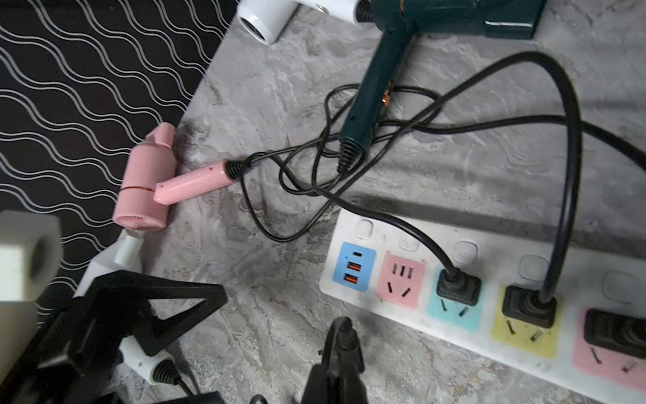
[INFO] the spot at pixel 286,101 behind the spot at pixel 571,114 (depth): 29.1 centimeters.
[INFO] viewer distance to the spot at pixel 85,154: 51.3 centimeters.
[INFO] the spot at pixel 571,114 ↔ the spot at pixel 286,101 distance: 34.3 centimeters.
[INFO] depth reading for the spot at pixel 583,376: 15.6 centimeters.
